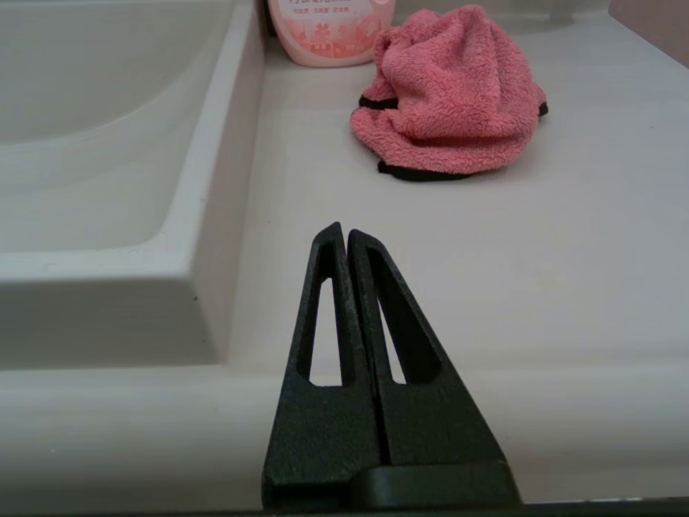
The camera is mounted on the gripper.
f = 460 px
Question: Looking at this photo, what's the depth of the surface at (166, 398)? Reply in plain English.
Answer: The camera is separated from the surface at (166, 398) by 7.5 in.

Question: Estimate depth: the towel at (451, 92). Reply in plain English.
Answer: In camera coordinates, the towel at (451, 92) has a depth of 11.2 in.

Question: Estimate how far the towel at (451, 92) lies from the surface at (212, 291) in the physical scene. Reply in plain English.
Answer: The 3D distance between the surface at (212, 291) and the towel at (451, 92) comes to 7.4 in.

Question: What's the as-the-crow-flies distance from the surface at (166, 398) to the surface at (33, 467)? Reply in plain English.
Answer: The 3D distance between the surface at (166, 398) and the surface at (33, 467) comes to 2.3 in.

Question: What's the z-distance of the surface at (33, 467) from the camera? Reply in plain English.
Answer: The surface at (33, 467) has a depth from the camera of 7.0 in.

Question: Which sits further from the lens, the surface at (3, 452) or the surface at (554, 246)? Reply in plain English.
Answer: Of the surface at (554, 246) and the surface at (3, 452), the one sitting further away is the surface at (554, 246).

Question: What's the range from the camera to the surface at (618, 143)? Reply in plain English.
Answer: From the viewpoint of this photo, the surface at (618, 143) is 13.2 in away.

